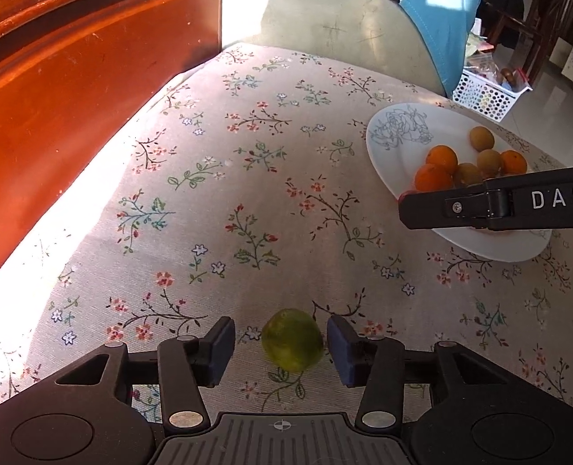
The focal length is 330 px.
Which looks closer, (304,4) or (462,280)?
(462,280)

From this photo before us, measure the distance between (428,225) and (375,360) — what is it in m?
0.083

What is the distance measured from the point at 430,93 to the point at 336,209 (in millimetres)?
253

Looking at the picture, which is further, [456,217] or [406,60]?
[406,60]

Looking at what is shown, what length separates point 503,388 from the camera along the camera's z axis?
6.1 cm

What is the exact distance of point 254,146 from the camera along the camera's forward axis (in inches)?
10.76

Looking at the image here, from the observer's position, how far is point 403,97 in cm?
34.6

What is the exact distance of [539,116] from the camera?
51.56 inches

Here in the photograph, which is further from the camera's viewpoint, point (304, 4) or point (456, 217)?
point (304, 4)

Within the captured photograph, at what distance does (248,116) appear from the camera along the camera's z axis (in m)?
0.297

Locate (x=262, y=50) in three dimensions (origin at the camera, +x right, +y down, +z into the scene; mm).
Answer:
(-30, -238, 382)

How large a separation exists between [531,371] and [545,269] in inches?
4.19

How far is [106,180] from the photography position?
234 millimetres

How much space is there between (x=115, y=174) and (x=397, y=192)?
22.1cm

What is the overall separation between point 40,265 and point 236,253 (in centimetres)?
14.1

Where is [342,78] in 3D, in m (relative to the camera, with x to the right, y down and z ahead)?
(0.067, -0.182, 0.356)

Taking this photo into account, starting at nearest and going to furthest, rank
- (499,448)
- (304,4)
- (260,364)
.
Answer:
(499,448)
(260,364)
(304,4)

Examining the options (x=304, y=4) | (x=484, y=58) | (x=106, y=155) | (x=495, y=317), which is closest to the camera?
(x=495, y=317)

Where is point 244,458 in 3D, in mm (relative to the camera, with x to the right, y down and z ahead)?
(-7, 41, 49)

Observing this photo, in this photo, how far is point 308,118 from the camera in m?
0.303

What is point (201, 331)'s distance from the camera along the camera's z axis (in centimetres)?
17.2

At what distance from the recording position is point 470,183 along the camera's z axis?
9.63 inches

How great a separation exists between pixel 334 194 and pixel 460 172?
115 millimetres
